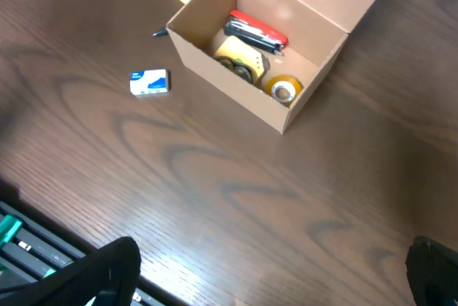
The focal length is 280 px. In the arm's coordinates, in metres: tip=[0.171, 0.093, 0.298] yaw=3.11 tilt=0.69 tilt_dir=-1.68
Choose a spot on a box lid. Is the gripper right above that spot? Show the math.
Box lid: at (343, 12)
Going straight down, the gripper lands at: (255, 236)
Offset right in the picture ~ 0.107 m
Offset up in the picture ~ 0.285 m
Picture right, in the arm's axes = (cos(yaw), sin(yaw)) = (cos(3.11), sin(3.11)) = (-1.000, 0.032)
Picture up, in the arm's axes = (-sin(yaw), cos(yaw)) = (-0.032, -1.000)
Move = offset right * picture right + offset up * picture up = 0.107 * (-1.000, 0.032) + 0.285 * (-0.032, -1.000) = (-0.116, -0.282) m
Goal = tip + move = (0.171, 0.093) + (-0.116, -0.282) = (0.055, -0.189) m
Length of the move = sqrt((-0.116)**2 + (-0.282)**2) = 0.305 m
Lined up (within 0.02 m)? 0.305 >= 0.02, so no
